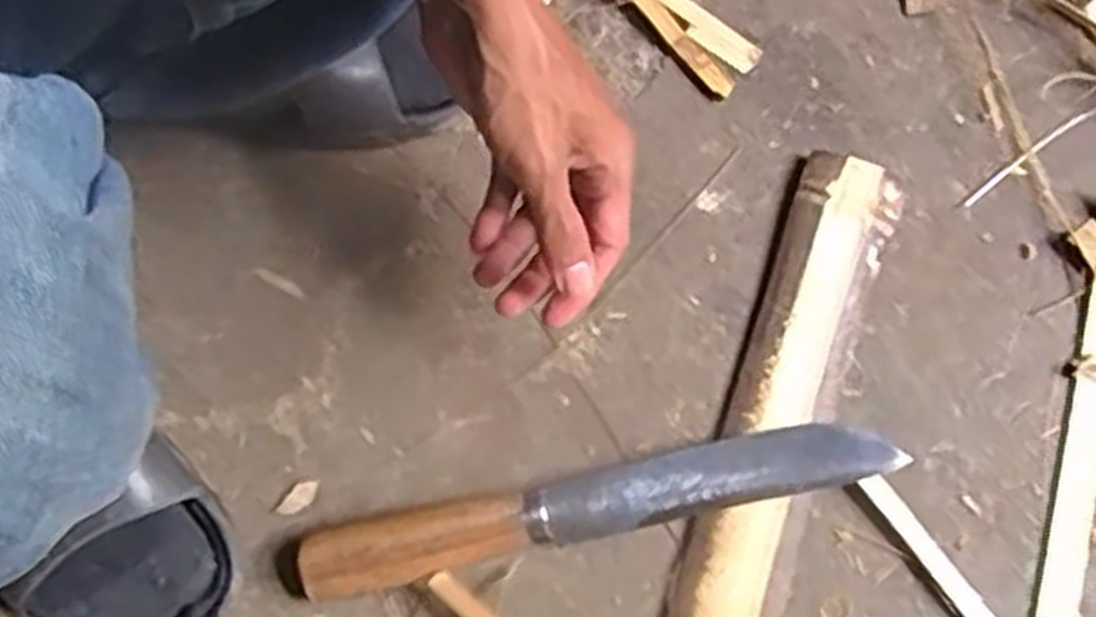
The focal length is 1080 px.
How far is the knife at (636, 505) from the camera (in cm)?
55.2
